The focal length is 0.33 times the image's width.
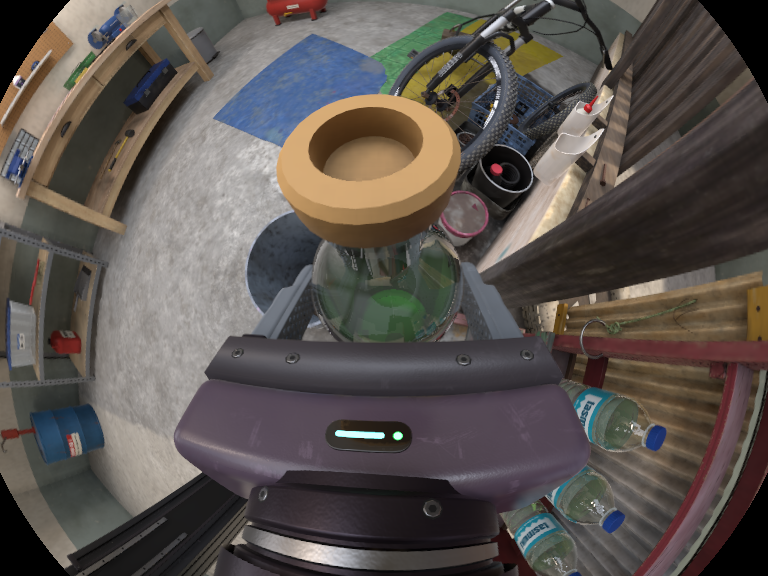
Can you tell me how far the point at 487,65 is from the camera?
0.61m

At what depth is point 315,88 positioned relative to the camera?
3.640ft

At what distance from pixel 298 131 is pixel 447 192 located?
0.04 m

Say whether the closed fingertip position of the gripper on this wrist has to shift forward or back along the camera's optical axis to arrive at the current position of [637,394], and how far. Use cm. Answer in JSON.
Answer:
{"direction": "forward", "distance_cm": 12.5}

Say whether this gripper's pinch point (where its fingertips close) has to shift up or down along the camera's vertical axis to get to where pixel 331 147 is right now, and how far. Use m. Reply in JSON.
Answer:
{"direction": "up", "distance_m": 0.027}

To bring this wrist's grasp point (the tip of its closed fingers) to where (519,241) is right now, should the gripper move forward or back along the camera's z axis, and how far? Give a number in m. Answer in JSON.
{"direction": "forward", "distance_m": 0.327}

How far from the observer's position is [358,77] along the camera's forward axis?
110.9cm

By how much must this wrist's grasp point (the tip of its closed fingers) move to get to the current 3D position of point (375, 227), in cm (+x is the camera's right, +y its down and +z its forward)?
(-0.4, -0.4, -11.9)

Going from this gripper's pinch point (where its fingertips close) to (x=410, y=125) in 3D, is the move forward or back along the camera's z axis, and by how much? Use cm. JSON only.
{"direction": "back", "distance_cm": 11.4}

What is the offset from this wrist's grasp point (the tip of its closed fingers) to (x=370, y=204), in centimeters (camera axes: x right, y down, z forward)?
(-0.5, -0.7, -12.2)

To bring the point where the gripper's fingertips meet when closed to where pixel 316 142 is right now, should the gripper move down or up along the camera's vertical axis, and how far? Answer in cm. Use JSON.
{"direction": "up", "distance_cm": 2.6}

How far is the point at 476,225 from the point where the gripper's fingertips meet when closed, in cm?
72.3

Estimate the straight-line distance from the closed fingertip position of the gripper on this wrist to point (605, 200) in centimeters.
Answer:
24.2

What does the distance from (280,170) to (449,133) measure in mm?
36

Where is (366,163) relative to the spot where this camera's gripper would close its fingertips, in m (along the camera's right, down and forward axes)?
(-0.007, -0.022, -0.108)

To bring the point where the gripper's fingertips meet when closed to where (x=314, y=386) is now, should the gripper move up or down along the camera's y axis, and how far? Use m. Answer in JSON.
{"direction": "down", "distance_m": 0.033}

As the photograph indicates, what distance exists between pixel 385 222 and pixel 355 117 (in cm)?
3.2

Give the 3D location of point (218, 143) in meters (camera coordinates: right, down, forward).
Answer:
(-0.948, -0.827, 1.093)

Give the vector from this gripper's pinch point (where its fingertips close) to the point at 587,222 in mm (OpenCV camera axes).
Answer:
(211, -62, 41)

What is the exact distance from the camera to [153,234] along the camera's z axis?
1035mm
